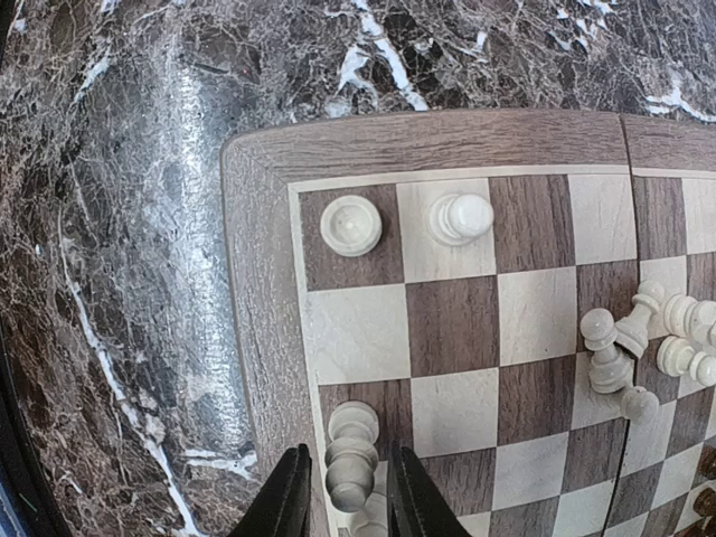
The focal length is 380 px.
The real-world distance between the spot at x=595, y=344 and the spot at x=451, y=56 is approximately 12.0 centimetres.
The depth of the spot at x=536, y=175 is 11.2 centimetres.
Between the spot at x=262, y=107 and the spot at x=122, y=285, the distance is 9.4 centimetres.
A string stretched from the spot at x=610, y=169 to the spot at x=536, y=175 would measure 3.2 centimetres.
The depth of the spot at x=595, y=344 is 10.3 centimetres.
The scene depth at the spot at x=451, y=56 is 13.5 centimetres.
Depth comparison of the spot at x=610, y=169 and the spot at x=262, y=107: the farther is the spot at x=262, y=107.
